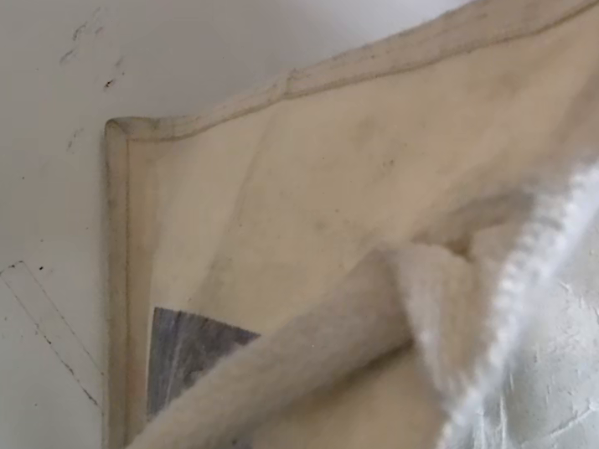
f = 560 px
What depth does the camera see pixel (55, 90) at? Measured from the camera, pixel (55, 90) is 0.32 m away.
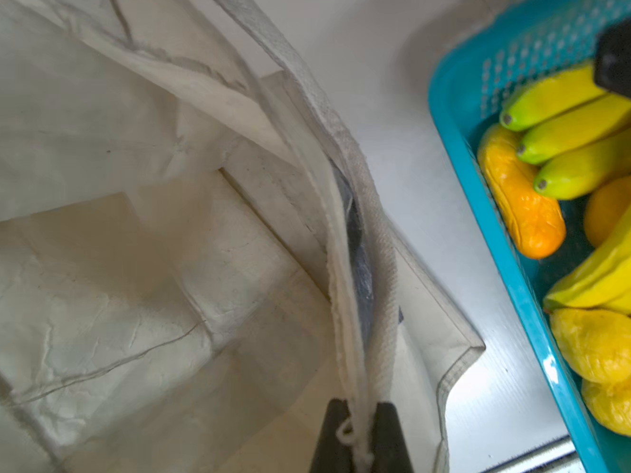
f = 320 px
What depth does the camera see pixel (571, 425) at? Measured from the camera, pixel (571, 425) is 0.19 m away.
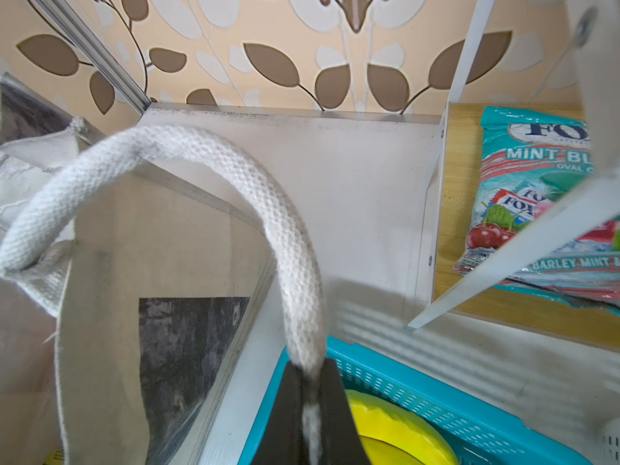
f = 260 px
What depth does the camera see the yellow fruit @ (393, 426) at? Measured from the camera, the yellow fruit @ (393, 426) is 0.27 m away.
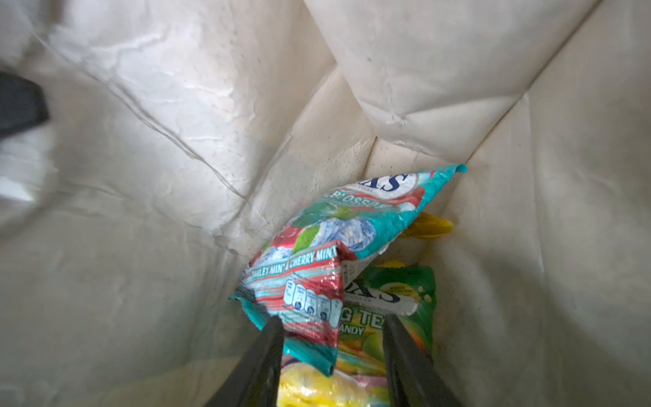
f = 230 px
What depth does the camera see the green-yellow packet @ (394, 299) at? Measured from the camera, the green-yellow packet @ (394, 299) is 0.16 m away.
